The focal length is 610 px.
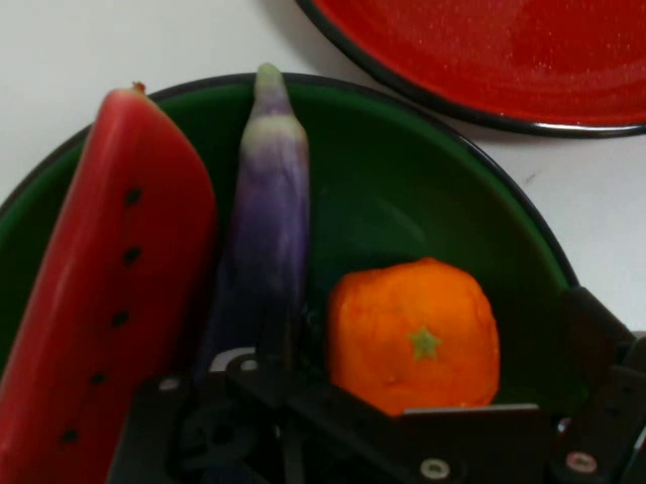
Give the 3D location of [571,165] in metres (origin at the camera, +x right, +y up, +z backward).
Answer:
(0.092, 0.028, -0.227)

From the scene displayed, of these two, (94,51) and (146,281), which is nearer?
(146,281)

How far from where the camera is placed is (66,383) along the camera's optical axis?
14.7 cm

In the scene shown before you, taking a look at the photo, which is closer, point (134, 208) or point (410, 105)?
point (134, 208)

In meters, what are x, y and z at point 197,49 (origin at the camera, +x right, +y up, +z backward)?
(-0.050, 0.075, -0.242)

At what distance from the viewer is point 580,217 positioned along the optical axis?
0.737ft

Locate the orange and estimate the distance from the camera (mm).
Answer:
(414, 327), 172 mm

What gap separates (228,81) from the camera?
202mm

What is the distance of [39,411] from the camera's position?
0.140m

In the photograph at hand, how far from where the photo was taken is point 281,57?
24.0cm

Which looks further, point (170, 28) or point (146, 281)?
point (170, 28)

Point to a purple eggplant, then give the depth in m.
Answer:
[267,223], 0.189 m

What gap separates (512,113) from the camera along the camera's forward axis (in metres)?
0.208

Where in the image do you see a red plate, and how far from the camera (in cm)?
(505, 51), 23.3 cm

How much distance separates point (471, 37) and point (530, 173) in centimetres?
5.7

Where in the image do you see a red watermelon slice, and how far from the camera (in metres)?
(112, 283), 0.159 metres

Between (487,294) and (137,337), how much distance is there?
0.388 feet

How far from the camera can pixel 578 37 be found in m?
0.233

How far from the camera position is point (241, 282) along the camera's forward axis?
190mm

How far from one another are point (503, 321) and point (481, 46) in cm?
10.4

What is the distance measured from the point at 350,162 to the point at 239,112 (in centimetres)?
4.4
